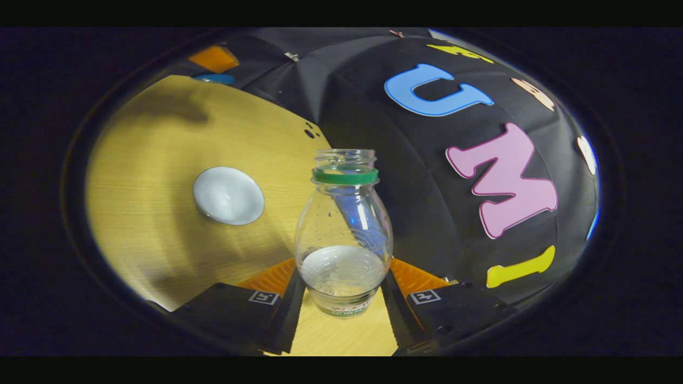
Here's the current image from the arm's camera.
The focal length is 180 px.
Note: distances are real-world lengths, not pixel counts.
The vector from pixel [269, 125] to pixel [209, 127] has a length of seven inches.
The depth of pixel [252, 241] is eight inches.
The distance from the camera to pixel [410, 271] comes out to four inches.
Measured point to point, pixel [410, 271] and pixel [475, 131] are nineteen inches apart.
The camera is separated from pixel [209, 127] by nine inches.
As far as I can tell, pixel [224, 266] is six inches from the camera.
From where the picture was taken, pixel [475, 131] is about fourteen inches away.
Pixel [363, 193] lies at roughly four inches from the camera.
